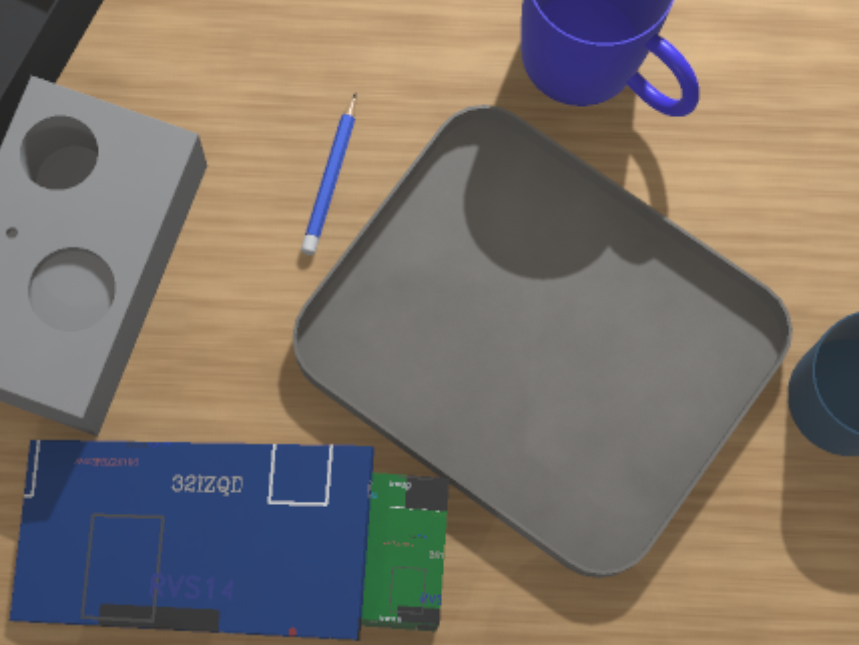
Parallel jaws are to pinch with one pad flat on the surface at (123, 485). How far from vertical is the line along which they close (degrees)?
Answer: 16 deg
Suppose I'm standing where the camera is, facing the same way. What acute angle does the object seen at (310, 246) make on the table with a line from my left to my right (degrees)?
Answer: 75 deg
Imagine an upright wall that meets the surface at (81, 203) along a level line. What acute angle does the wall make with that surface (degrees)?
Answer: 90 deg
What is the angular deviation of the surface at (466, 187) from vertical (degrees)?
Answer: 90 deg
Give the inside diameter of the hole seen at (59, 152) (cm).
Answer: 4.5 centimetres
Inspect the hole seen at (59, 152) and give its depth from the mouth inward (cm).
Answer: 4.6 centimetres
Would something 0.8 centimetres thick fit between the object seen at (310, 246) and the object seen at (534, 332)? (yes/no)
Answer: yes
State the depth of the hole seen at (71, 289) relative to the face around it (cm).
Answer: 0.7 centimetres
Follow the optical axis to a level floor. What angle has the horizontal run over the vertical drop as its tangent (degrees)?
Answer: 16 deg
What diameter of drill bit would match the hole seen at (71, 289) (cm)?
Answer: 4.9 centimetres
